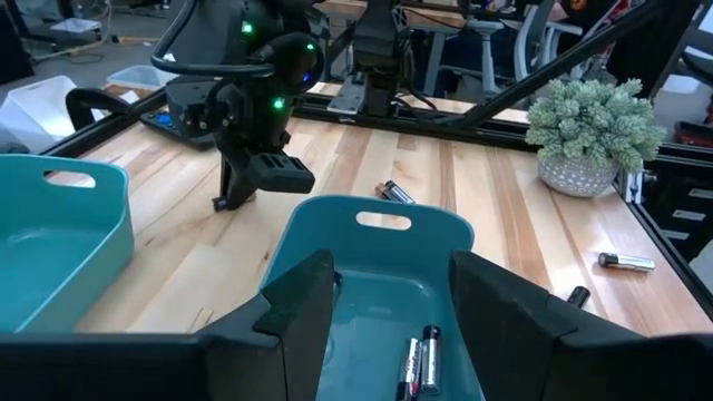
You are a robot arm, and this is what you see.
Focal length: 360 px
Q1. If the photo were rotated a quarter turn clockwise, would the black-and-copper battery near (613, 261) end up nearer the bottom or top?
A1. bottom

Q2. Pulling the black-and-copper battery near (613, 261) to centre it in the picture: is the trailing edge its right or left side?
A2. right

